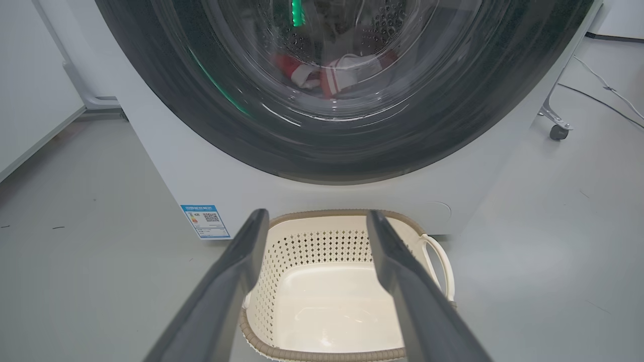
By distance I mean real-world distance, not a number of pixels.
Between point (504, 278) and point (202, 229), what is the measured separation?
61.3cm

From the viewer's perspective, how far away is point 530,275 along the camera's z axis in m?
0.485

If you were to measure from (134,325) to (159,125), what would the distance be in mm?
354

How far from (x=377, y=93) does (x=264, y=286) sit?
1.088 ft

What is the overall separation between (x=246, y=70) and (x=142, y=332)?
0.461 m

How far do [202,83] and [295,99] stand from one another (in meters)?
0.112

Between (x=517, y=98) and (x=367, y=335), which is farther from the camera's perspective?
(x=367, y=335)

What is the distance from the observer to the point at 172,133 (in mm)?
335

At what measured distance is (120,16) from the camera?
0.209m

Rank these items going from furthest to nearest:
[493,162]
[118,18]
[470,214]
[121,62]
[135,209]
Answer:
[135,209], [470,214], [493,162], [121,62], [118,18]

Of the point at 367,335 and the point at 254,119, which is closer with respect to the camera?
the point at 254,119

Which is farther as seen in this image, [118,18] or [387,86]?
[387,86]

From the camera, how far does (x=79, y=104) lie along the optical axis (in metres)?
0.869

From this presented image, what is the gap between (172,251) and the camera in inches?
20.90

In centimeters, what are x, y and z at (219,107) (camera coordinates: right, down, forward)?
(-12.0, -10.5, 28.6)

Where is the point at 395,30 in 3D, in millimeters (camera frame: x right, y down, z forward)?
(96, -218, 311)

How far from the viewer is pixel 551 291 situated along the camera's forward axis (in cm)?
45.9

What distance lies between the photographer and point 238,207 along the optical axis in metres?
0.441

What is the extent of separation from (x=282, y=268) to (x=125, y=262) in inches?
13.67

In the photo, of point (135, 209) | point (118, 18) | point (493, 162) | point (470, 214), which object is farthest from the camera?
point (135, 209)

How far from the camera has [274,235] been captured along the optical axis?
1.357 feet

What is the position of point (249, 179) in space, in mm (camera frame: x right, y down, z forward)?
(-117, -28, 395)

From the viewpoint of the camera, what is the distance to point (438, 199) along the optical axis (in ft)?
1.440
